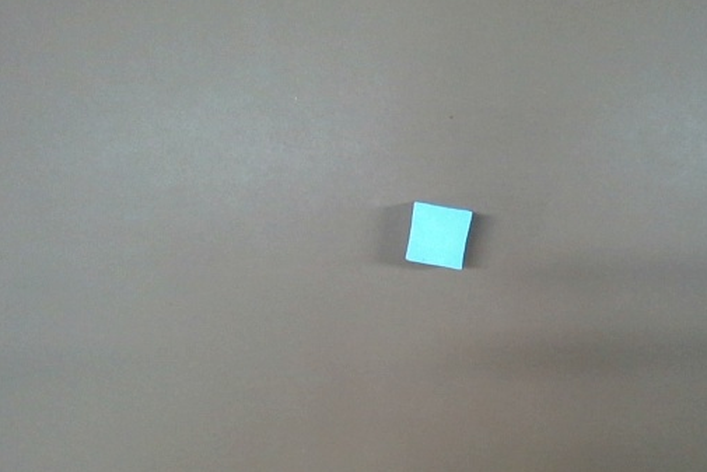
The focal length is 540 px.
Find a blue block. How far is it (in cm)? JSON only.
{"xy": [440, 228], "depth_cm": 55.1}
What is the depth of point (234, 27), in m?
0.562
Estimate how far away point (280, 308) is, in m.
0.627
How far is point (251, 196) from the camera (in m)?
0.600
